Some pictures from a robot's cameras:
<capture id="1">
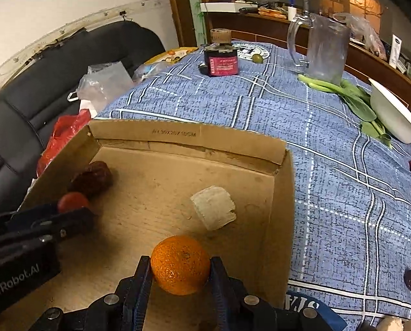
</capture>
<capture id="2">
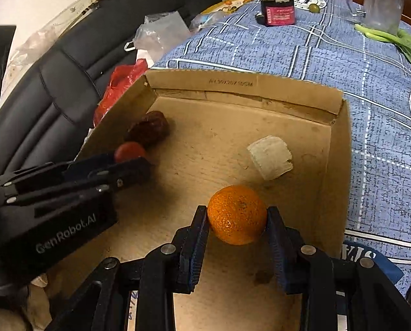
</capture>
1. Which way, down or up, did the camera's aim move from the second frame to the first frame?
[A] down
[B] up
[B] up
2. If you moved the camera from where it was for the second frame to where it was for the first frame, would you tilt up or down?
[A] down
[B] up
[B] up
